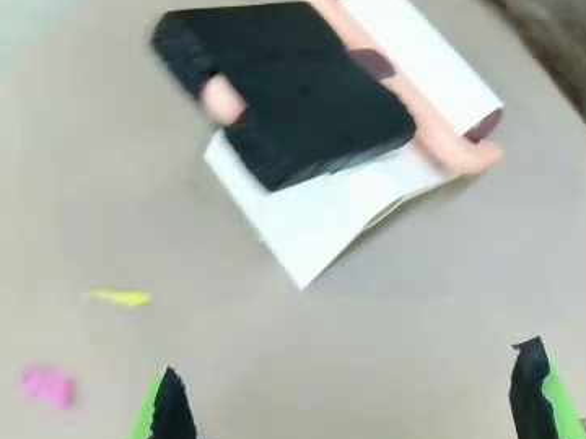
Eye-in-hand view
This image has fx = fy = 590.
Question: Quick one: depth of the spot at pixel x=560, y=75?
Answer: 32.7 cm.

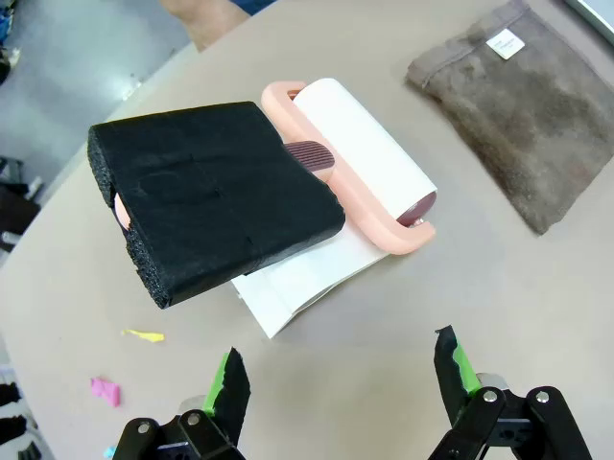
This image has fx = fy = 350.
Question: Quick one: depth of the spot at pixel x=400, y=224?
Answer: 17.9 cm.

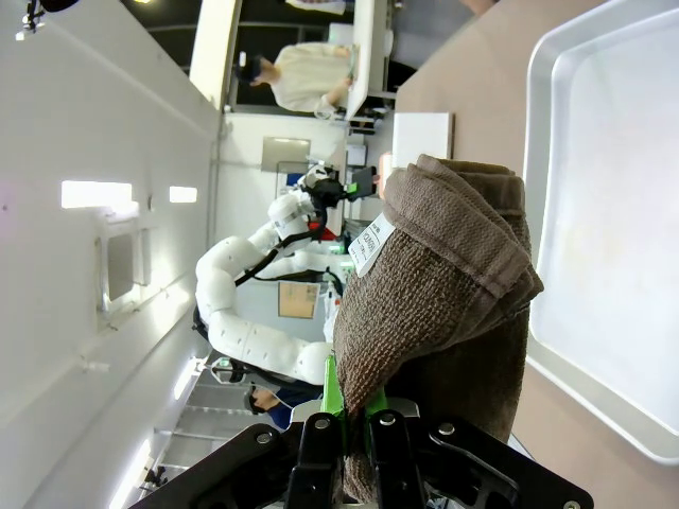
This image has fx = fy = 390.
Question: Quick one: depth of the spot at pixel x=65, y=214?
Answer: 236.9 cm.

